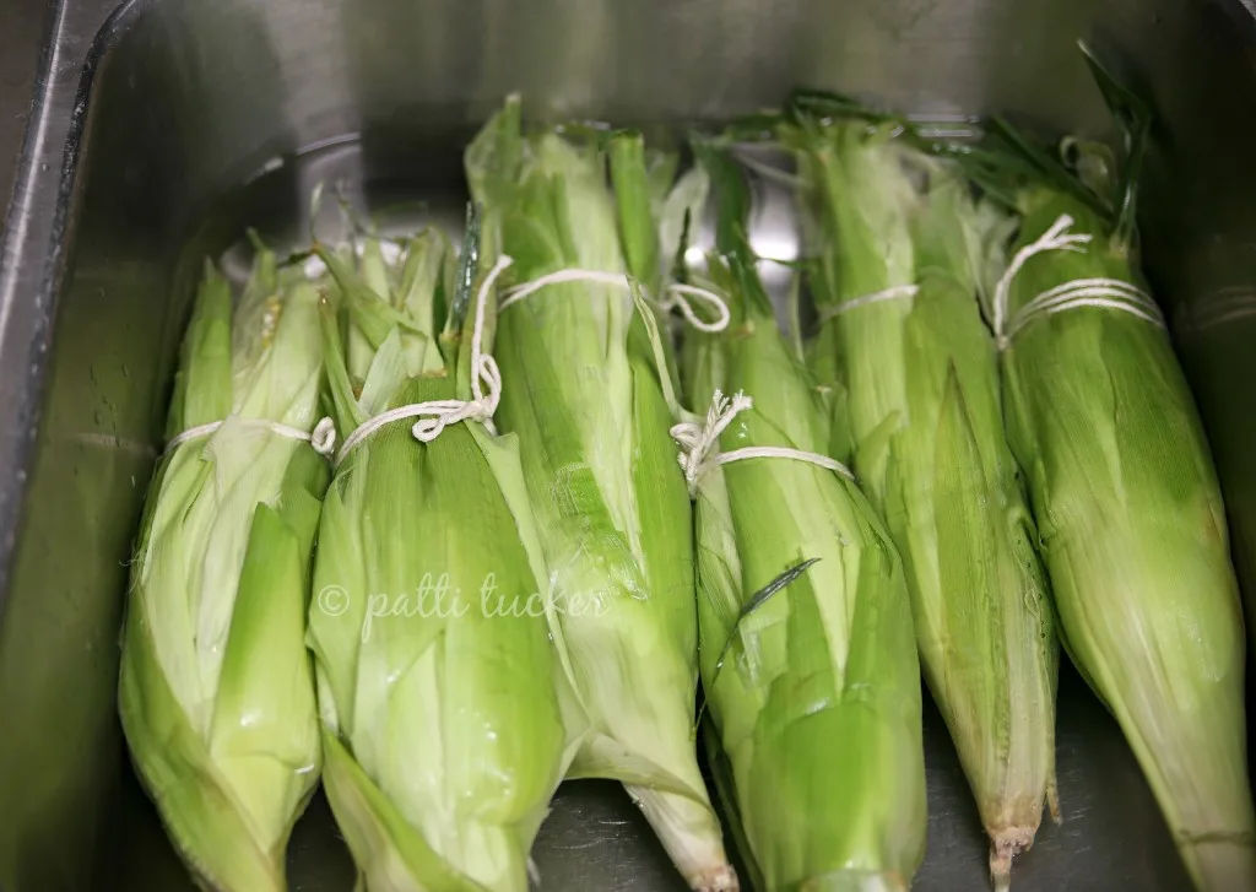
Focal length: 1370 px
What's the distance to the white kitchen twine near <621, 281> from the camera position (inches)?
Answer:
Around 18.4 inches
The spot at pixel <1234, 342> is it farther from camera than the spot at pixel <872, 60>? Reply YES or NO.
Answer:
NO
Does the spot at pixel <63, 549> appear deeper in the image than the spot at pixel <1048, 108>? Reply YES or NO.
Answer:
NO
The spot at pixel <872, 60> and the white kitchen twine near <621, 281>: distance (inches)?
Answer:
Around 6.0 inches
